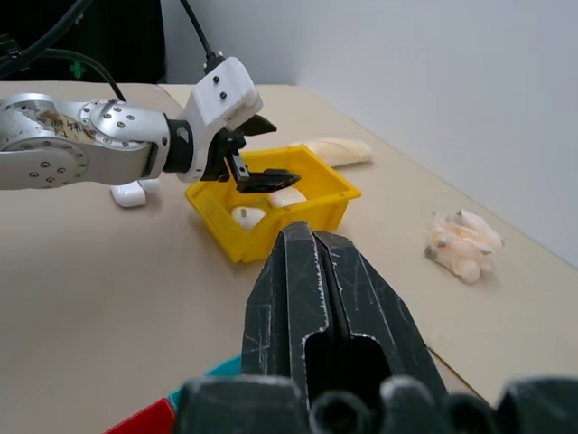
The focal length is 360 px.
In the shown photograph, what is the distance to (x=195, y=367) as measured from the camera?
11.31 inches

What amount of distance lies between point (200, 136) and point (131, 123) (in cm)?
5.3

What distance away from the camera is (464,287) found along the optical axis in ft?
1.482

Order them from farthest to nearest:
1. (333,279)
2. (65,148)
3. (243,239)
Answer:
1. (243,239)
2. (65,148)
3. (333,279)

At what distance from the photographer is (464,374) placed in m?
0.346

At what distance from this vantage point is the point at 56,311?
29.4 centimetres

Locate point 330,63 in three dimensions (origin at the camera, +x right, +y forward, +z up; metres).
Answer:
(0.102, 0.826, 0.351)

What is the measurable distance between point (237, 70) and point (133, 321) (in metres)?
0.227

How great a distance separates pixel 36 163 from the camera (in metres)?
0.246

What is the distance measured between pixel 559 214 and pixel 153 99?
71.9 cm

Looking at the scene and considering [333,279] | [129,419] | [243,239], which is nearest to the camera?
[333,279]

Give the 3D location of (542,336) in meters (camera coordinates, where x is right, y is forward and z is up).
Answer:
(0.298, 0.414, -0.141)

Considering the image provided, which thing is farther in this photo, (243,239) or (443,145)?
(443,145)

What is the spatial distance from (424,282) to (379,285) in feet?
1.337

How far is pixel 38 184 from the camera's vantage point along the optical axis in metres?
0.262

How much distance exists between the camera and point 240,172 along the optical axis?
1.048 ft

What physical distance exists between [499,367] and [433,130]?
452 mm

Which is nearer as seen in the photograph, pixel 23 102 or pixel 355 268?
pixel 355 268

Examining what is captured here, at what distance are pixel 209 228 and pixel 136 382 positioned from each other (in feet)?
0.535

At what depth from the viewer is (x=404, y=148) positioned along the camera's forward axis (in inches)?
28.93

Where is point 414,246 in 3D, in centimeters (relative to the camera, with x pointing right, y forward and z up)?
(17.8, 49.5, -4.2)

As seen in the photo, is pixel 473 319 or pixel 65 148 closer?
pixel 65 148

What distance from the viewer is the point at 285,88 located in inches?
35.27
